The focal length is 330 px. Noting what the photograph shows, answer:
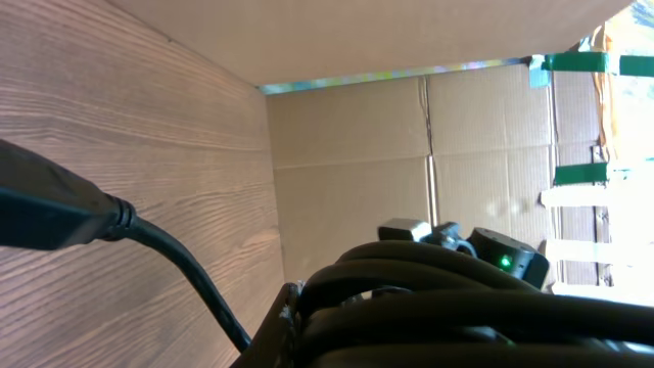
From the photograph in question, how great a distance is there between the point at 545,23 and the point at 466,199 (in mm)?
441

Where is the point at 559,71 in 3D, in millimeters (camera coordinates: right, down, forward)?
(581, -285, 825)

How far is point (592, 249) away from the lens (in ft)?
2.760

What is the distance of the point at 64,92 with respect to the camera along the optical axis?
1.106 feet

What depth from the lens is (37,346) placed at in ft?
0.956

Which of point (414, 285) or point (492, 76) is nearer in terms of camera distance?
point (414, 285)

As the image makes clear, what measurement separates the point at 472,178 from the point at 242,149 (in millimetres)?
593

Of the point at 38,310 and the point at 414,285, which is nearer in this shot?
the point at 414,285

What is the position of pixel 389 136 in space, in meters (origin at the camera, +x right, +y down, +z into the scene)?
(0.168, -0.130, 0.903)

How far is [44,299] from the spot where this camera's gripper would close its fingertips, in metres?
0.338

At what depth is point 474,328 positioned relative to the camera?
0.070m

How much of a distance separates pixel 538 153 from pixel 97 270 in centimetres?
94.6

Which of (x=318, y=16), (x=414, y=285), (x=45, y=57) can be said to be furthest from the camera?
(x=318, y=16)

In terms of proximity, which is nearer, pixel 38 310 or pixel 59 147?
pixel 38 310

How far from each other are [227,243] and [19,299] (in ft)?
1.244

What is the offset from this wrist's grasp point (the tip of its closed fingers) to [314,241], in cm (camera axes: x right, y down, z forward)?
(-3.9, 13.1, 86.0)

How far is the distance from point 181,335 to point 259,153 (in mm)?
479

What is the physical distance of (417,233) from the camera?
27.0cm

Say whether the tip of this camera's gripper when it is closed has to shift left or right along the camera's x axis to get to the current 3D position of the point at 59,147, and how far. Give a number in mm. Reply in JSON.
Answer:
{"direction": "left", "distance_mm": 266}

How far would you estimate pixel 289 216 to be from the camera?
963mm

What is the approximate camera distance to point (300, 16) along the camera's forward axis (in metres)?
0.502

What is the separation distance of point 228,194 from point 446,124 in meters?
0.583

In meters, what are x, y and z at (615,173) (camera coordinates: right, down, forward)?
(0.718, -0.028, 0.820)

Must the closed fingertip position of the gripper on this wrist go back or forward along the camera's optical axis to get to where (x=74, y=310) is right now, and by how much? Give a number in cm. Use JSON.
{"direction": "forward", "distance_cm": 23.2}

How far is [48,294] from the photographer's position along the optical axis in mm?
304

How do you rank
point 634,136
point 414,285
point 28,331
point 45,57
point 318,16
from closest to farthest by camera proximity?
1. point 414,285
2. point 28,331
3. point 45,57
4. point 318,16
5. point 634,136

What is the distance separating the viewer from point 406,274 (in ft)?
0.281
